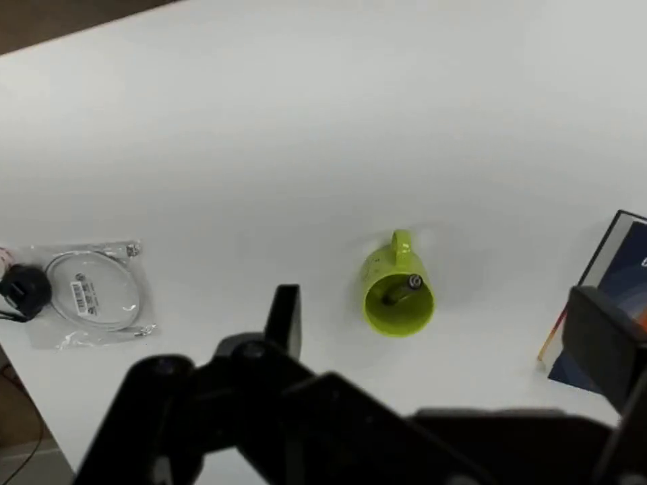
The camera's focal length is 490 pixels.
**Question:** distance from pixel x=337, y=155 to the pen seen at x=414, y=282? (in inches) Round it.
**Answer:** ~7 inches.

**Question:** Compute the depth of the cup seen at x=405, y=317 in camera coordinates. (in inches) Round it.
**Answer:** ~24 inches.

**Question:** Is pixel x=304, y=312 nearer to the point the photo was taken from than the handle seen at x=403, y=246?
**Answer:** Nope.

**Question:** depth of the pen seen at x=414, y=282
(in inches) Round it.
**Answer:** ~21 inches.

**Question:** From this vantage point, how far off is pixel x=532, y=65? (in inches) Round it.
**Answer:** ~22 inches.

